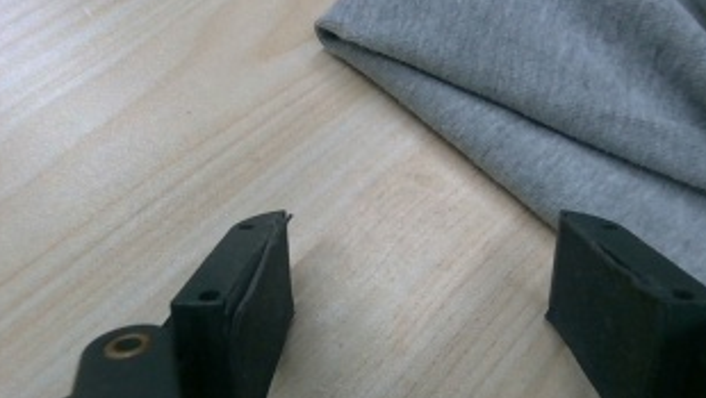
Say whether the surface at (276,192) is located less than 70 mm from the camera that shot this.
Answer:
no
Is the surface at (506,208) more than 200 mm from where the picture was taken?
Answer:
no
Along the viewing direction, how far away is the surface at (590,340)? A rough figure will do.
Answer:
76 mm
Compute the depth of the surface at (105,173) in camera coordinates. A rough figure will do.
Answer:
127 mm
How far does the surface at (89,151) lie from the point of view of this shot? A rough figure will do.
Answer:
130 mm
